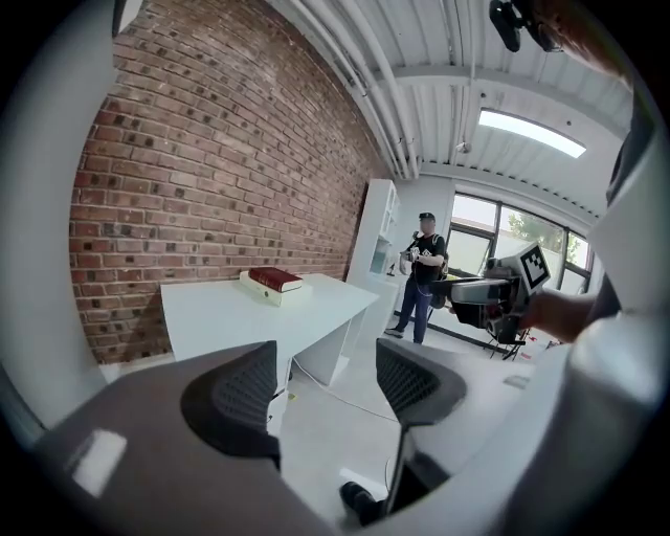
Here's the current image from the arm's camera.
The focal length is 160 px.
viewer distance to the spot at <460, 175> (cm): 220
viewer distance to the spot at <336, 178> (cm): 135
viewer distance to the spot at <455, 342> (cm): 225
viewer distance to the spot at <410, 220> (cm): 283
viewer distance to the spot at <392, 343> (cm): 8
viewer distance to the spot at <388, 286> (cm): 172
